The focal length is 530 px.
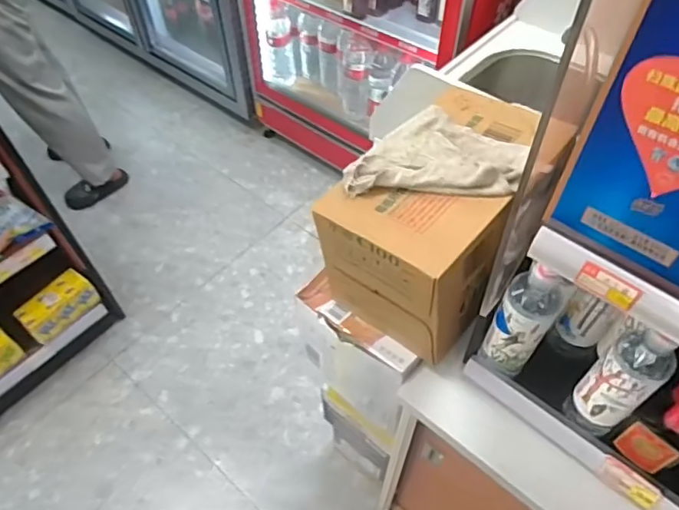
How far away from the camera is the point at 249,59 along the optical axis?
2092 mm

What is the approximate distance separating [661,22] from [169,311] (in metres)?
1.65

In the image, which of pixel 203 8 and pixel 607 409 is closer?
pixel 607 409

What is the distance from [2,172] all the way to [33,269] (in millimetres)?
297

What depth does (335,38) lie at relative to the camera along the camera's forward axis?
74.56 inches

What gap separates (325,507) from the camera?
1.40 m

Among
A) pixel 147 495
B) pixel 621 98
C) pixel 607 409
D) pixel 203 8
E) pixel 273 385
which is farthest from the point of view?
pixel 203 8

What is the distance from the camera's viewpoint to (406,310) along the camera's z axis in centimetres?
70.3

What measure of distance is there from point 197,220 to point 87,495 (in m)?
1.04

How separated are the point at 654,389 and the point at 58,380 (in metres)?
1.58

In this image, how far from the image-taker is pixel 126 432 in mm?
1532

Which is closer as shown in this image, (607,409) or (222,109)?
(607,409)

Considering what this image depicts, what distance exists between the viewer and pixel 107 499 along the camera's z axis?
1395mm

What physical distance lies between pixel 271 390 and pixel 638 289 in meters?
1.28

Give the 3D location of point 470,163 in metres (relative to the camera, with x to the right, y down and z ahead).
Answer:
(0.174, -0.121, 0.700)

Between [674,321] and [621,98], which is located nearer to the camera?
[621,98]

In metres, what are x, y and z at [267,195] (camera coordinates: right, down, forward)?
(-0.290, -0.239, 2.123)

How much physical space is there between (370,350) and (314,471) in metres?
0.85

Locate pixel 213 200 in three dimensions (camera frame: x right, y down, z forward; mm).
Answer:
(-508, -219, 2135)

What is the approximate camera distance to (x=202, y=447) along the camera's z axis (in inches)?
60.13

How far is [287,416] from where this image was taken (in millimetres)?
1568

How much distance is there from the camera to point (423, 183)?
2.274 ft

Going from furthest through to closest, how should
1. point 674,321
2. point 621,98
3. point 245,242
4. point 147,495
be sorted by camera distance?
1. point 245,242
2. point 147,495
3. point 674,321
4. point 621,98
